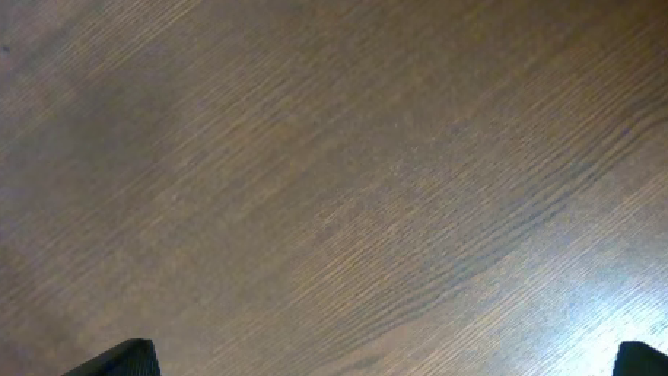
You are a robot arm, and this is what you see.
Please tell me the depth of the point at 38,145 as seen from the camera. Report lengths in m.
0.350
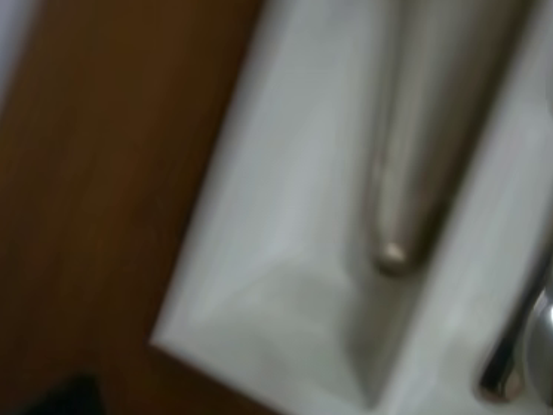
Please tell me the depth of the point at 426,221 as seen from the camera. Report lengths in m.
0.235
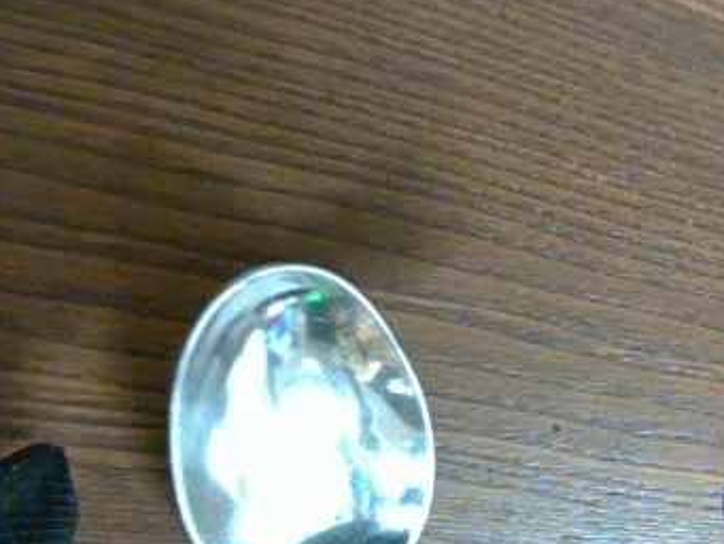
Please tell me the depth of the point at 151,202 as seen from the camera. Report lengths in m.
0.115
